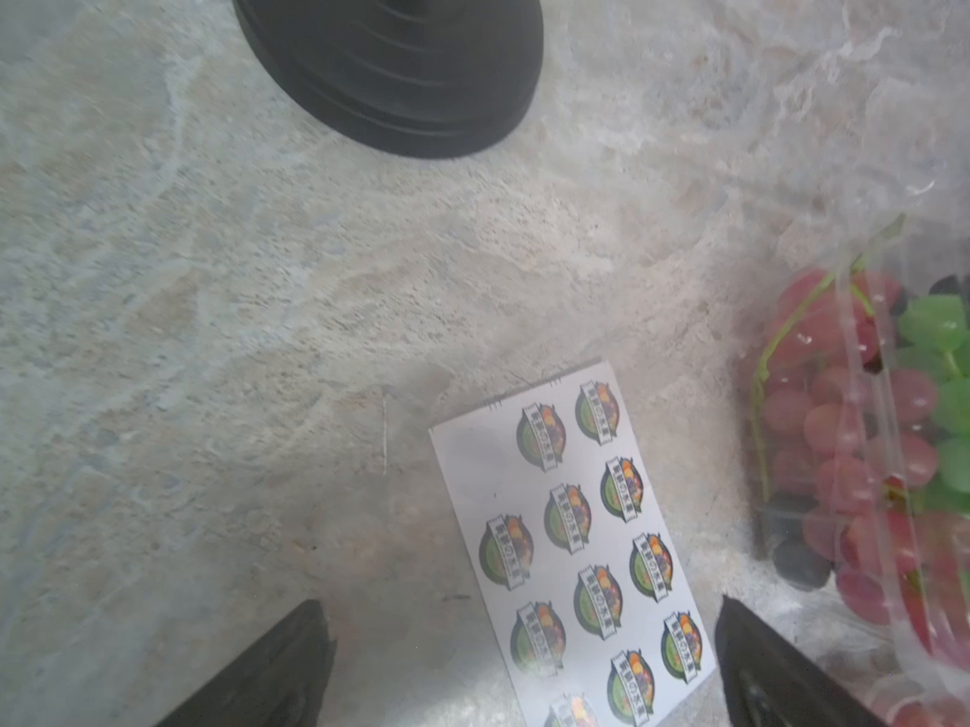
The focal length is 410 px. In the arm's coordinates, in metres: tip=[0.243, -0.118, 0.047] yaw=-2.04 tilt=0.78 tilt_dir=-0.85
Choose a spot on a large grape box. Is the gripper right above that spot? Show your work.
Large grape box: pixel (930, 374)
Spot straight below the gripper: (482, 578)
Error right in the image ≈ 0.154 m
Error up in the image ≈ 0.063 m
Image right, in the arm's axes = (cos(yaw), sin(yaw)) = (cos(-2.04), sin(-2.04)) = (-0.452, -0.892)
Image up, in the arm's axes = (-sin(yaw), cos(yaw)) = (0.892, -0.452)
Move = error right * image right + error up * image up = 0.154 * (-0.452, -0.892) + 0.063 * (0.892, -0.452) = (-0.013, -0.166) m
Target = tip + move = (0.243, -0.118) + (-0.013, -0.166) = (0.230, -0.284) m
Distance to move = sqrt((-0.013)^2 + (-0.166)^2) = 0.167 m
Lined up (within 0.02 m)? 0.167 >= 0.02, so no
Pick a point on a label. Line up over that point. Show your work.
Label: pixel (587, 574)
Spot straight below the gripper: (482, 578)
Error right in the image ≈ 0.038 m
Error up in the image ≈ -0.001 m
Image right, in the arm's axes = (cos(yaw), sin(yaw)) = (cos(-2.04), sin(-2.04)) = (-0.452, -0.892)
Image up, in the arm's axes = (-sin(yaw), cos(yaw)) = (0.892, -0.452)
Move = error right * image right + error up * image up = 0.038 * (-0.452, -0.892) + (-0.001) * (0.892, -0.452) = (-0.018, -0.033) m
Target = tip + move = (0.243, -0.118) + (-0.018, -0.033) = (0.225, -0.151) m
Distance to move = sqrt((-0.018)^2 + (-0.033)^2) = 0.038 m
Already lined up (within 0.02 m)? 0.038 >= 0.02, so no
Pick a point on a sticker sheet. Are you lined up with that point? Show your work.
Sticker sheet: pixel (607, 649)
Spot straight below the gripper: (482, 578)
Error right in the image ≈ 0.045 m
Error up in the image ≈ -0.024 m
Image right, in the arm's axes = (cos(yaw), sin(yaw)) = (cos(-2.04), sin(-2.04)) = (-0.452, -0.892)
Image up, in the arm's axes = (-sin(yaw), cos(yaw)) = (0.892, -0.452)
Move = error right * image right + error up * image up = 0.045 * (-0.452, -0.892) + (-0.024) * (0.892, -0.452) = (-0.042, -0.029) m
Target = tip + move = (0.243, -0.118) + (-0.042, -0.029) = (0.201, -0.147) m
Distance to move = sqrt((-0.042)^2 + (-0.029)^2) = 0.051 m
Lined up (within 0.02 m)? 0.051 >= 0.02, so no
